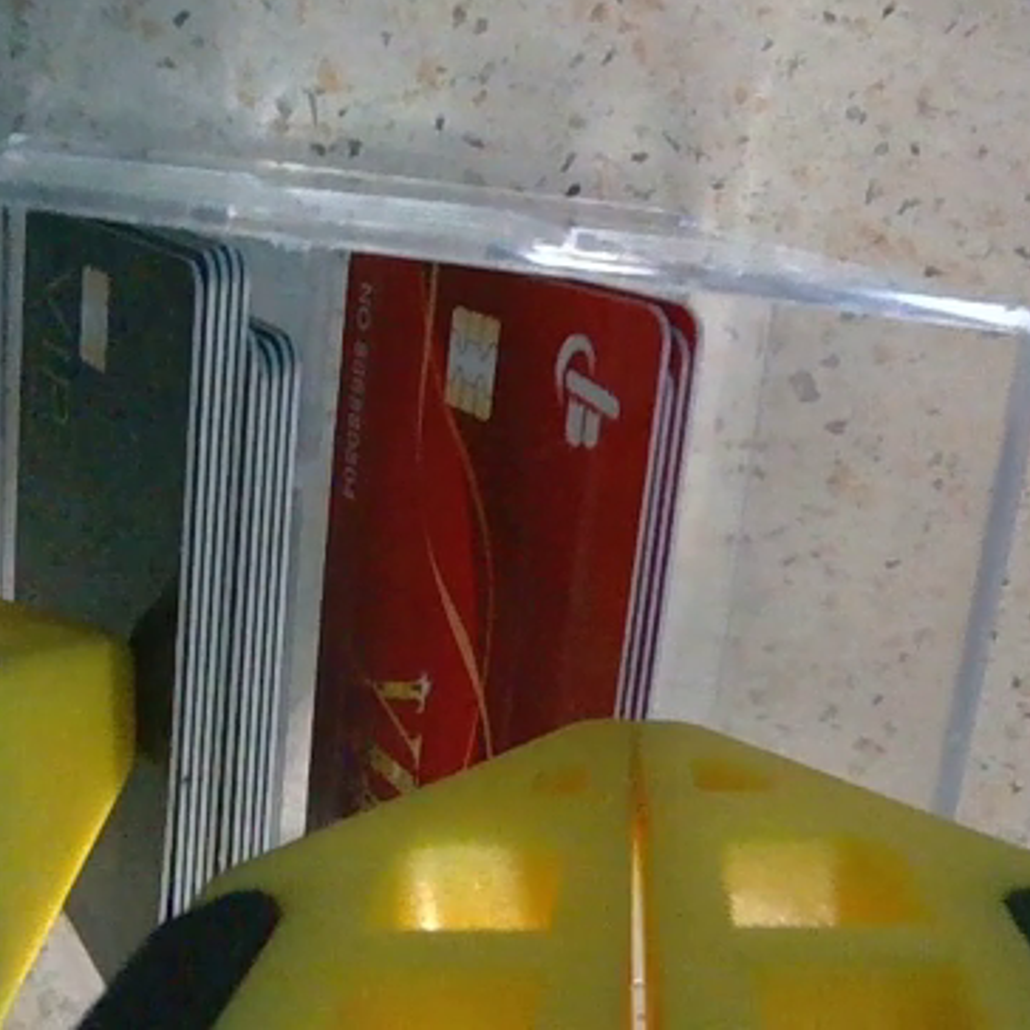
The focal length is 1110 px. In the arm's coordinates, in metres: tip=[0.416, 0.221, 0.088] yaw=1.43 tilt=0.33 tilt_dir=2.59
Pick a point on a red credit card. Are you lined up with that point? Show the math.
Red credit card: pixel (510, 406)
Going straight down, the gripper lands at: (617, 712)
Offset right in the picture ~ -0.008 m
Offset up in the picture ~ 0.028 m
Picture right, in the arm's axes = (cos(yaw), sin(yaw)) = (cos(1.43), sin(1.43)) = (0.140, 0.990)
Picture up, in the arm's axes = (-sin(yaw), cos(yaw)) = (-0.990, 0.140)
Move = offset right * picture right + offset up * picture up = -0.008 * (0.140, 0.990) + 0.028 * (-0.990, 0.140) = (-0.029, -0.004) m
Target = tip + move = (0.416, 0.221) + (-0.029, -0.004) = (0.387, 0.217) m
Distance to move = sqrt((-0.029)**2 + (-0.004)**2) = 0.029 m
Lined up (within 0.02 m)? 0.029 >= 0.02, so no
